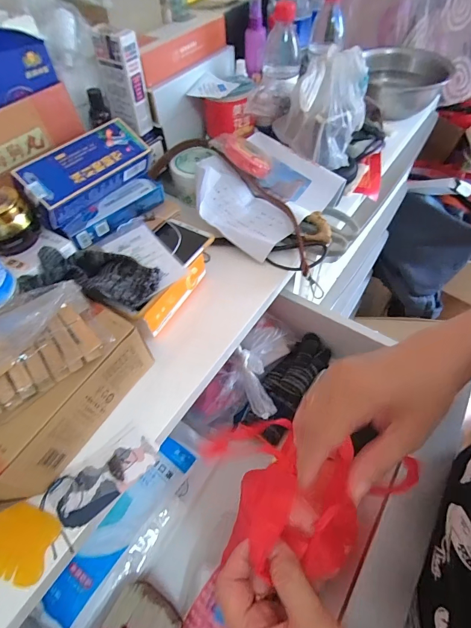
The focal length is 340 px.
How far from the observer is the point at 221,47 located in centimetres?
55.9

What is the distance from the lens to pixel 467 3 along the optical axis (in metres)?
0.78

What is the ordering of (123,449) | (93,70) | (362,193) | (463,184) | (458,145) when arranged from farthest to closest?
(458,145)
(463,184)
(362,193)
(93,70)
(123,449)

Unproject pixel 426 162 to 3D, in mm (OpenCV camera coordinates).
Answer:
(762, -603, 1357)

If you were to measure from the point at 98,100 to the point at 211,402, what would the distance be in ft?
1.45

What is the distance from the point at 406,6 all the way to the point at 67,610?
1.11 m

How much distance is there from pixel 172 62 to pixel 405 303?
105.0cm

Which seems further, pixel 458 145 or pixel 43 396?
pixel 458 145

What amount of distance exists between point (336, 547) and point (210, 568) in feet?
0.73

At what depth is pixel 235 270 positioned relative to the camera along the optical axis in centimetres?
48.7

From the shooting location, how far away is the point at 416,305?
3.974 ft

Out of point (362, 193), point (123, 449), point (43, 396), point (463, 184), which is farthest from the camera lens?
point (463, 184)

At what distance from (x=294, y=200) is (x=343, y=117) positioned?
12.9 centimetres

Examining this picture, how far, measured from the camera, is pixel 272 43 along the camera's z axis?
580mm

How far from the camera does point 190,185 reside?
529mm

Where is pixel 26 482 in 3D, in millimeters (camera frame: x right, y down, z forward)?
(-182, 147, 298)

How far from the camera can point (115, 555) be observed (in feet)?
1.24

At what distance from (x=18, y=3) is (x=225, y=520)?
65.8cm

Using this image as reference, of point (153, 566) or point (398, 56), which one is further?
point (398, 56)

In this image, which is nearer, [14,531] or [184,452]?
[14,531]

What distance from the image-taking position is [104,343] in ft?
1.02

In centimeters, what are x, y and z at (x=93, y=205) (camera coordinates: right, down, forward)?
(-17.9, -13.7, 42.9)

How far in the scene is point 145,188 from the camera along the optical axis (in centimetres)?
45.3
